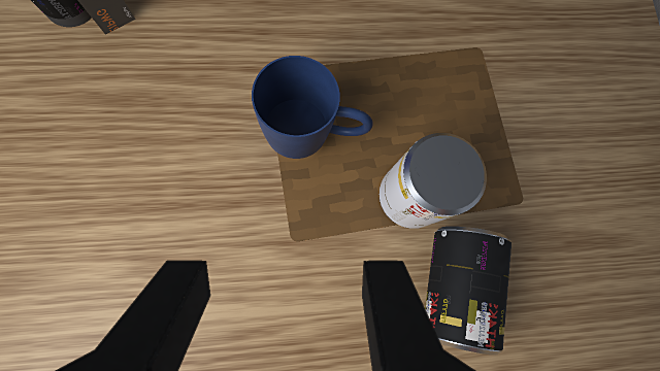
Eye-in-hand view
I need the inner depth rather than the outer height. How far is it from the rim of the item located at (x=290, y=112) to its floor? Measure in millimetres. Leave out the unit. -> 83
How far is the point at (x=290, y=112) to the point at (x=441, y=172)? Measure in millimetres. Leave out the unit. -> 195
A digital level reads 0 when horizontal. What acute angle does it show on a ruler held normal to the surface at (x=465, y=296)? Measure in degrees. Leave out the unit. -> 66
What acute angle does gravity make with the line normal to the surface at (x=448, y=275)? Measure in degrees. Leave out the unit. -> 52
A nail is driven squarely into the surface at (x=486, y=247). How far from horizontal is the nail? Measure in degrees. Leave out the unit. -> 88
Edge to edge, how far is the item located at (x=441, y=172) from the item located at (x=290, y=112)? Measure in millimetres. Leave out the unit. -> 43
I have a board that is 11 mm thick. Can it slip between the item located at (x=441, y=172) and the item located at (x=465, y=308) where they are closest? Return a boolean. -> false
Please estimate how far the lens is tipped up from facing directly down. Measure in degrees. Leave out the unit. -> 13
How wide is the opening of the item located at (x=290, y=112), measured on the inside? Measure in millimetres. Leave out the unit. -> 79
